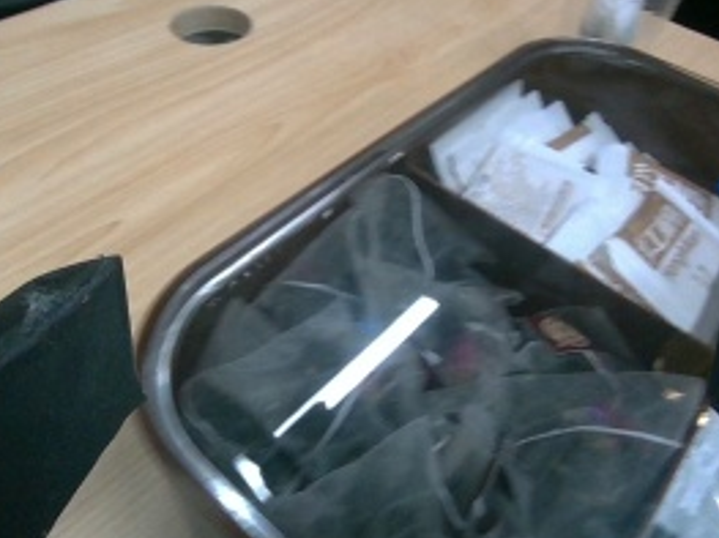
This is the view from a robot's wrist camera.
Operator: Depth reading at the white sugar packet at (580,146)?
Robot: 268 mm
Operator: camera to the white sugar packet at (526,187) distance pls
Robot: 238 mm
